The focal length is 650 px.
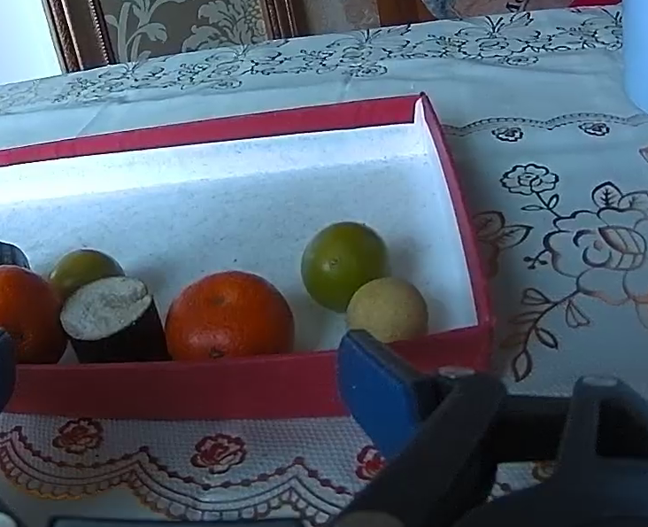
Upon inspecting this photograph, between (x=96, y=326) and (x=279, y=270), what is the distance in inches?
3.67

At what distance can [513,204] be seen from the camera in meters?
0.306

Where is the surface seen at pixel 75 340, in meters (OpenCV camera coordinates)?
(-0.081, 0.027, 0.208)

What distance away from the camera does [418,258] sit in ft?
0.918

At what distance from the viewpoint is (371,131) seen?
1.148ft

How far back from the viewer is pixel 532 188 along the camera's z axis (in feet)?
1.043

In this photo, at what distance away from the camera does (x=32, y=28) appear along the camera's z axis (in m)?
0.886

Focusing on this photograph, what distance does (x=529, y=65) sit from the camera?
1.535 feet

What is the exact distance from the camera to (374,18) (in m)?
1.265

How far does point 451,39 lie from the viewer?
1.821 feet

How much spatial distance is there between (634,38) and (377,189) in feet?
0.668

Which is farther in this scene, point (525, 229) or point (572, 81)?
point (572, 81)

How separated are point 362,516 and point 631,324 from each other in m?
0.195

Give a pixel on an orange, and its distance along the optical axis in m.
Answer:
(228, 316), 0.215 m

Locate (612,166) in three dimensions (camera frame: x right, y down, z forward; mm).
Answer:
(154, -45, 322)

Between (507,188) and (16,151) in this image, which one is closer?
(507,188)

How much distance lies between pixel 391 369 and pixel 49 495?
139 millimetres

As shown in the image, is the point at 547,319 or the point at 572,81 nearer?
the point at 547,319

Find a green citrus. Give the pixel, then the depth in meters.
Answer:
(343, 265), 0.237 meters
